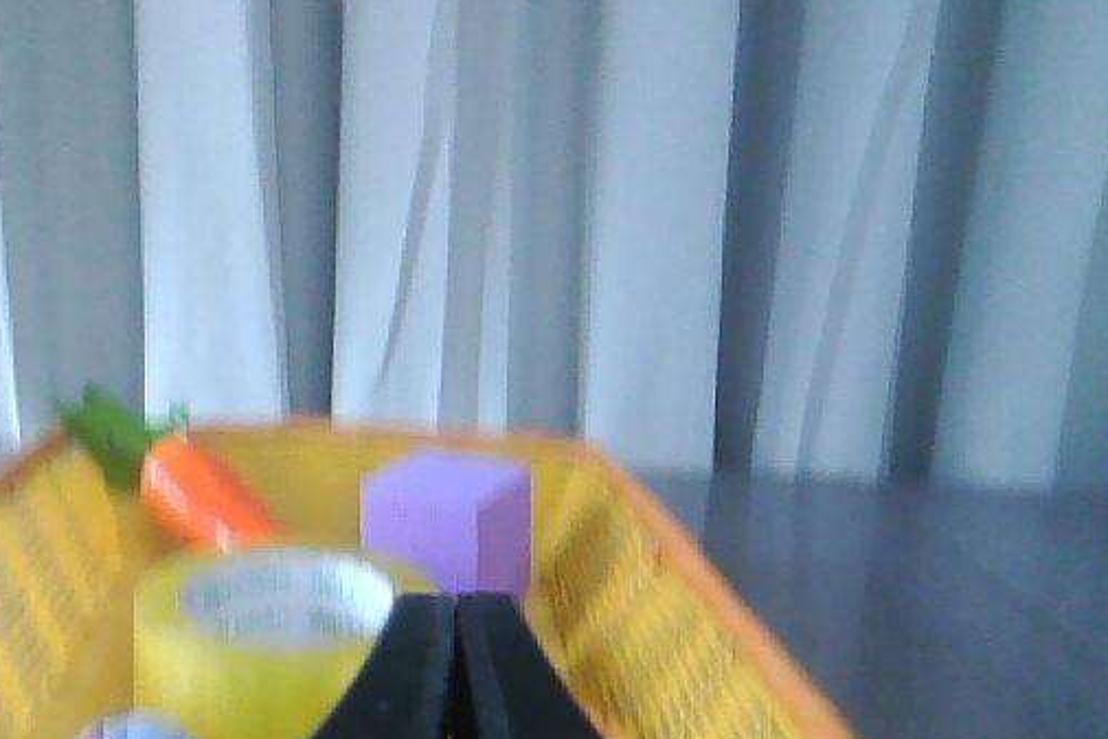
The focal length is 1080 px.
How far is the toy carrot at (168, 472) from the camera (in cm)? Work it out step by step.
Physical size ≈ 3.5 cm
Opposite edges: (143, 497), (199, 444)
Apparent size = √((199 − 143)² + (497 − 444)²) = 77 px
Depth = focal length × physical size / apparent size = 1080 × 3.5 / 77 = 49.1 cm
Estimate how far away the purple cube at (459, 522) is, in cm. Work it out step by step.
Physical size ≈ 7.9 cm
Opposite edges: (363, 516), (529, 527)
Apparent size = √((529 − 363)² + (527 − 516)²) = 166 px
Depth = focal length × physical size / apparent size = 1080 × 7.9 / 166 = 51.4 cm
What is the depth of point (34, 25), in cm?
70.8
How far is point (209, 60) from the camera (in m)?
0.696
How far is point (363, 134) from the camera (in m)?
0.716
